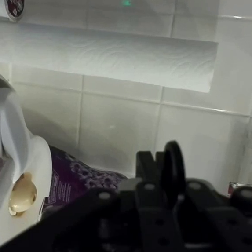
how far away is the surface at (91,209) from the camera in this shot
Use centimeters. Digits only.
11.0

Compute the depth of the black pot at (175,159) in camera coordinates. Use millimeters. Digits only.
149

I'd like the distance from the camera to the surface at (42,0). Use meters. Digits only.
0.426

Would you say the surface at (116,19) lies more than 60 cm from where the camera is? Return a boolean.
False

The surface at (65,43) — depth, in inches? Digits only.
14.4

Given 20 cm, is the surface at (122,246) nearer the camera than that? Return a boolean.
True

